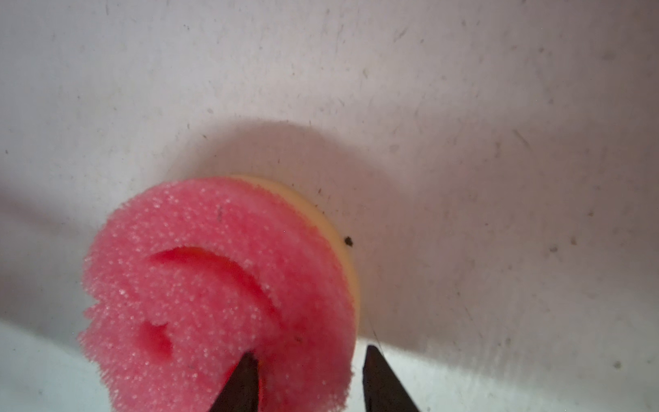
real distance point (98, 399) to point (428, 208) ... 21 cm.
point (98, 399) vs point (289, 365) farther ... Point (98, 399).
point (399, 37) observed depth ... 10 cm.
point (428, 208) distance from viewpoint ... 10 cm.
